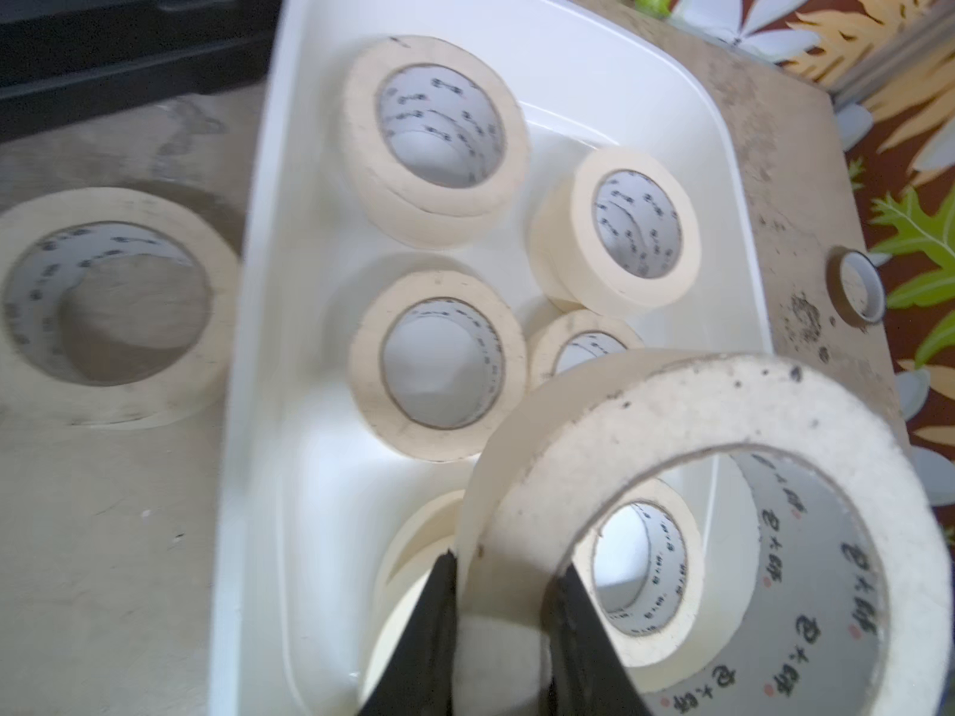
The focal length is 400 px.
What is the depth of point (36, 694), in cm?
19.0
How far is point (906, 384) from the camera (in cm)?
56.4
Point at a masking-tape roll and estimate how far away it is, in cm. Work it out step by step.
Position in the image: (31, 255)
Edge pixels: (81, 424), (101, 188)
Apparent size = √((101 - 81)² + (424 - 188)²) = 237 px
Physical size ≈ 11.4 cm
Depth = focal length × physical size / apparent size = 400 × 11.4 / 237 = 19.2 cm
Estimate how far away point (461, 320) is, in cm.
29.2
